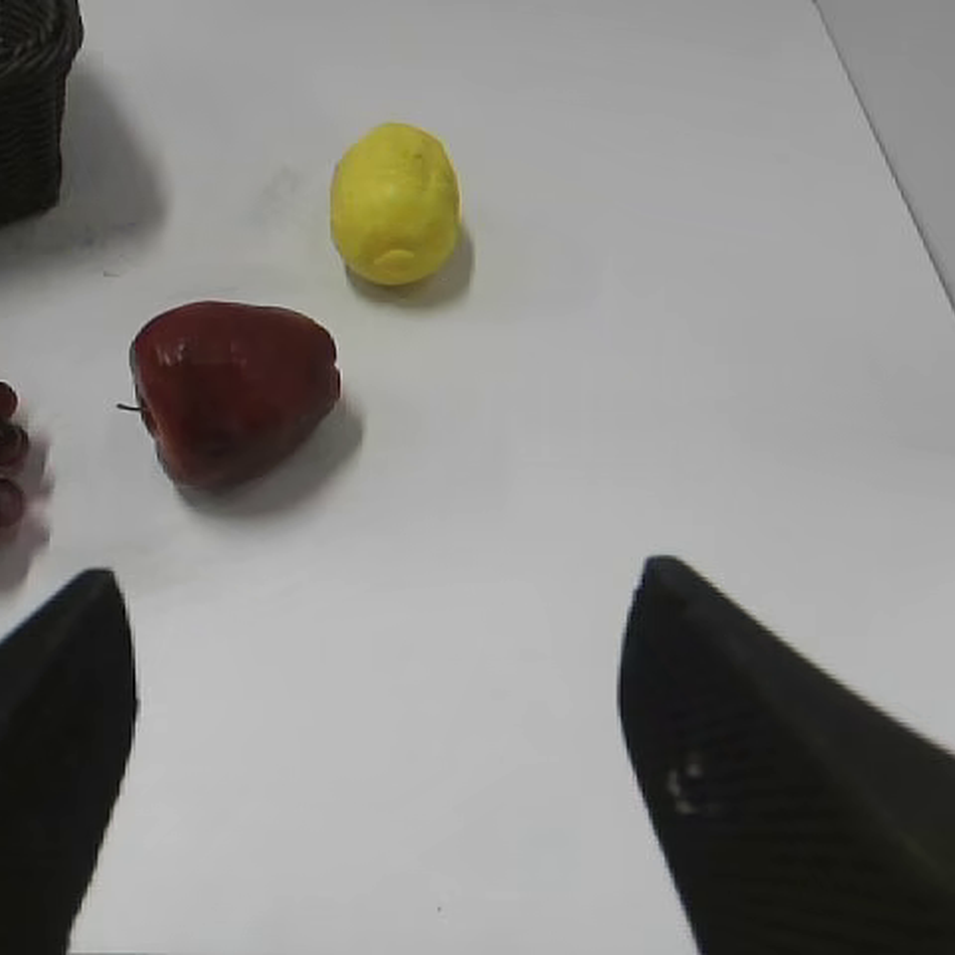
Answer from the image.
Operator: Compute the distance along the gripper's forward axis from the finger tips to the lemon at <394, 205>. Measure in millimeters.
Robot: Approximately 333 mm
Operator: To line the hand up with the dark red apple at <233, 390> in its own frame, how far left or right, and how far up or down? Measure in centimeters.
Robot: Left 5.1 cm / down 5.7 cm
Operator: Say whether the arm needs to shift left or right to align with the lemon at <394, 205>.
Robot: Right
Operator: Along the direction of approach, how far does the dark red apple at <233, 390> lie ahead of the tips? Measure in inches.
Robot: Approximately 9.2 in
